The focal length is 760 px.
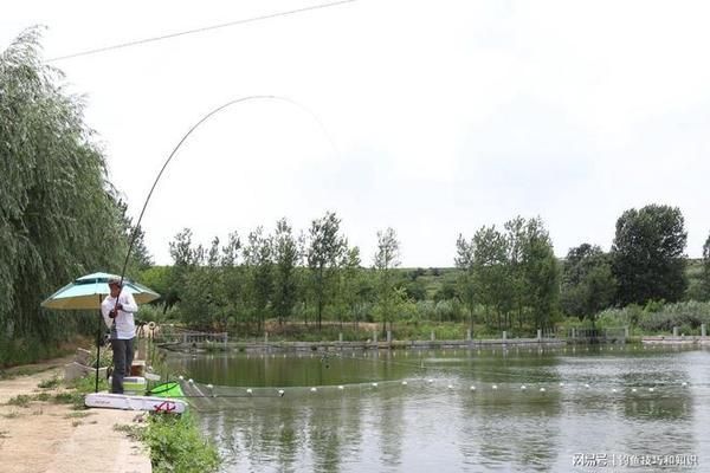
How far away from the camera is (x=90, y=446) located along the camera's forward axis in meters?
8.17

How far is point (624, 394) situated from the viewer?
809 inches

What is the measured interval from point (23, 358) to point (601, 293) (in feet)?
187

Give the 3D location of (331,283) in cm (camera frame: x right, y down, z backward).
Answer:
(-165, 335, -5481)

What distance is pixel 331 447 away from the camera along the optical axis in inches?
507

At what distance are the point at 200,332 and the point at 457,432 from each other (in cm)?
3933

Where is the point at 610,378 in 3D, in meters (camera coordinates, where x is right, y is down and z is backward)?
(8.48, 4.74, -25.42)

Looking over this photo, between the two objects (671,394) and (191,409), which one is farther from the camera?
(671,394)

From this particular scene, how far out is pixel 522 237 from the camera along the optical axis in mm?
62031

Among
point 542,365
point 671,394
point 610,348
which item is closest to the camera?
point 671,394

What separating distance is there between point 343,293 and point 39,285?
37.4 metres

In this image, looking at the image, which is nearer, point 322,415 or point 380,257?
point 322,415

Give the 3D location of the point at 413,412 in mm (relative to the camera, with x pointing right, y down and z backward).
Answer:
(1327, 3980, -17312)

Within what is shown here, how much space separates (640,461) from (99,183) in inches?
608

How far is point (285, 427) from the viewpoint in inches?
588

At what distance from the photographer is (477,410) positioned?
17438 millimetres

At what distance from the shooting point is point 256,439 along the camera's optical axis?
1367 centimetres

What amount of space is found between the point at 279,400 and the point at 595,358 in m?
22.9

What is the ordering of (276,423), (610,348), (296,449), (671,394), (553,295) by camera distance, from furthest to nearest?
(553,295) → (610,348) → (671,394) → (276,423) → (296,449)

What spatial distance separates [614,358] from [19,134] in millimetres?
29694

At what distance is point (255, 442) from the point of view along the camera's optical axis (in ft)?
43.6

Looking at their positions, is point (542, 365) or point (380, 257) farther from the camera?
point (380, 257)

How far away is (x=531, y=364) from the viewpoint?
3325 cm
